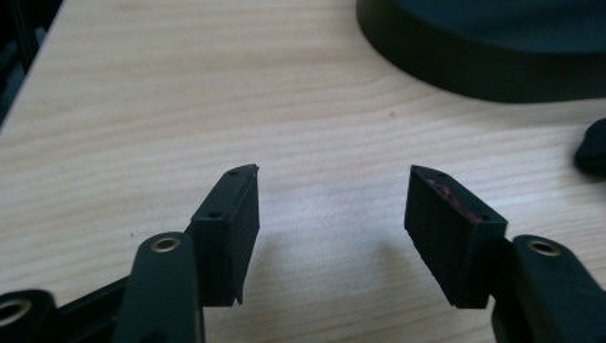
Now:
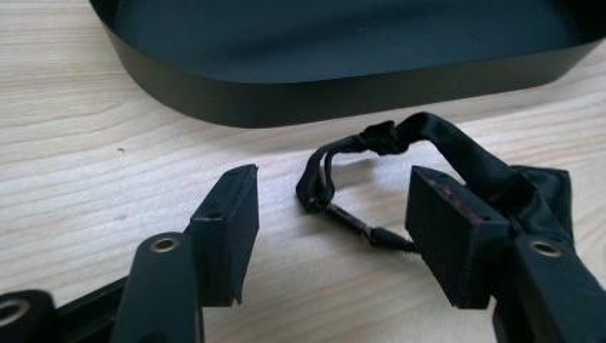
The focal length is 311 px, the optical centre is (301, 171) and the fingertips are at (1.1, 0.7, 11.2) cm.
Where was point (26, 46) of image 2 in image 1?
[293, 33]
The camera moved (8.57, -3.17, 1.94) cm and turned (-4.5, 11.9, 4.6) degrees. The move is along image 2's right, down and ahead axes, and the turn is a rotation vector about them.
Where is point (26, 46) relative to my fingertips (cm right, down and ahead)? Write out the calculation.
Same point in image 1: (293, 33)
Lens distortion: small
Corrected for the turn = (293, 33) rotated by (4.5, -11.9, -4.6) degrees = (212, 1)
Parallax in x = 212 − 26 = 186 px
Pixels from centre = 212 − 301 = -89 px
Depth = (focal length × move right − pixels from centre × move ahead) ÷ parallax = (311 × 8.57 − (-89) × 1.94) ÷ 186 = (2665.27 − (-172.66)) ÷ 186 = 2837.93 ÷ 186 = 15.3 cm
Right of the camera ≈ -13.7 cm
Down from the camera ≈ -6.2 cm
Offset = (right, down, depth) − fingertips = (-13.7, -6.2, 15.3) − (1.1, 0.7, 11.2) = (-14.8, -6.9, 4.1) cm
Would closing now pinch that exact spot? no
